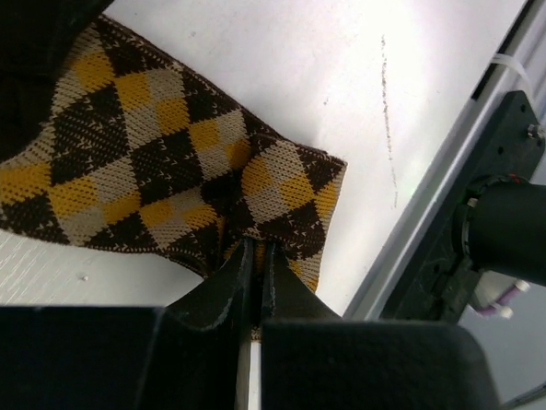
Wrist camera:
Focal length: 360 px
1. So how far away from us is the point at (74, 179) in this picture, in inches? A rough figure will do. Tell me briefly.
Looking through the camera, the point at (74, 179) is about 5 inches away.
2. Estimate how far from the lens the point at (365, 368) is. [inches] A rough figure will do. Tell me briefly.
Along the camera's viewing axis, the point at (365, 368) is 1 inch out.
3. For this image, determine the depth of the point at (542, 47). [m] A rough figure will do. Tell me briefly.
The point at (542, 47) sits 0.28 meters from the camera.
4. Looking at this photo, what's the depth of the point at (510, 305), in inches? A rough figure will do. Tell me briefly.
The depth of the point at (510, 305) is 12 inches.
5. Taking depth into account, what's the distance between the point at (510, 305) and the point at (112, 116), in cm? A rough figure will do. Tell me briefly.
The real-world distance between the point at (510, 305) and the point at (112, 116) is approximately 35 centimeters.
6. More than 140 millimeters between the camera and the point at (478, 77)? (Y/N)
Y
